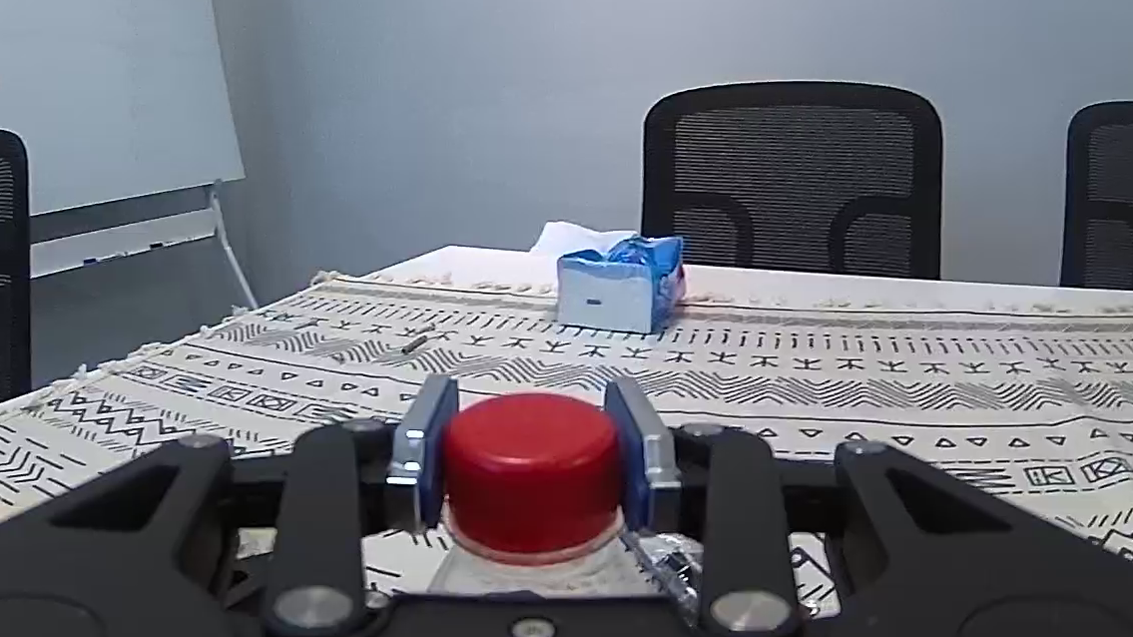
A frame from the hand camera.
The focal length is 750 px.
Q: If the robot picked up the red cap at <529, 463>, which way would it have to carry it in the image to reach the whiteboard at <63, 26>, down or up? Answer in JSON.
A: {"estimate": "up"}
Q: The whiteboard at <63, 26> doesn't move. Which way, right or left, does the red cap at <529, 463> need to travel in the image to reach it? Answer in JSON.
A: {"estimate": "left"}
Q: In terms of width, is the red cap at <529, 463> larger than 2 inches? Answer in JSON.
A: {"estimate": false}
Q: For the whiteboard at <63, 26> to end up at the blue tissue box at <629, 288>, does it shift right or left? Answer in JSON.
A: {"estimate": "right"}
Q: As seen in the frame, should the whiteboard at <63, 26> be carried up or down to reach the blue tissue box at <629, 288>? Answer in JSON.
A: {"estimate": "down"}
Q: in terms of distance from the camera, is the blue tissue box at <629, 288> farther or closer than the whiteboard at <63, 26>? Answer in JSON.
A: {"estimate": "closer"}
